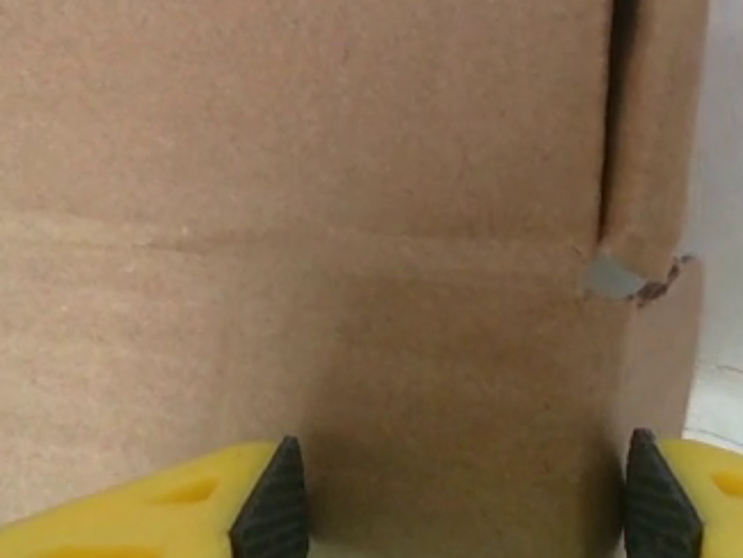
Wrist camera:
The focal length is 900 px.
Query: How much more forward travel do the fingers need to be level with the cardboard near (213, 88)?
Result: approximately 0.027 m
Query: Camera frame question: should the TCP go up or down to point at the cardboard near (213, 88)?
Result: up
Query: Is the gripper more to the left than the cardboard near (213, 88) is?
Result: no
